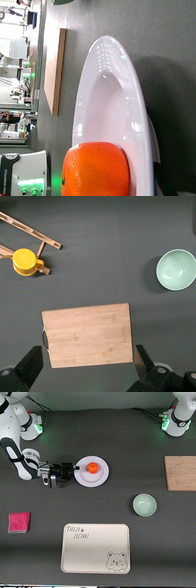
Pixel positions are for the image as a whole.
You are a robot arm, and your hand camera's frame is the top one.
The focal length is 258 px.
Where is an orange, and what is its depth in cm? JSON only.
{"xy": [95, 179], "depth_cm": 21.4}
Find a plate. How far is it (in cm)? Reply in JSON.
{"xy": [105, 85], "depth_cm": 26.0}
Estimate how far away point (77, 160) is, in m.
0.23
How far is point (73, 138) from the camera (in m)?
0.33
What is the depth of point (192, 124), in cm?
16.0
